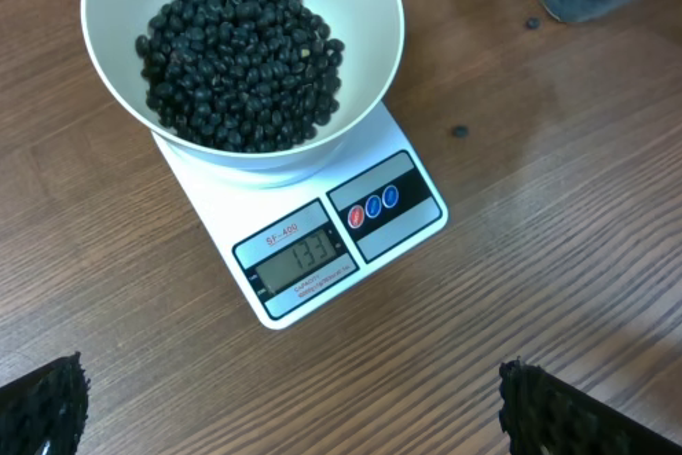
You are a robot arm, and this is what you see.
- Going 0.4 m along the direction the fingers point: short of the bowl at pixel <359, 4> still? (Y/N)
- N.
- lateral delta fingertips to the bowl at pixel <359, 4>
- 3.5 cm right.
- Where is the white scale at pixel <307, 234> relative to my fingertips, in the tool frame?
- 0.3 cm right, then 6.2 cm down, then 19.2 cm forward.
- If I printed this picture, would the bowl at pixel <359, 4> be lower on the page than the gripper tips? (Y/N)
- N.
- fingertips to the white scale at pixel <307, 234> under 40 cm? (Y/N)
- Y.
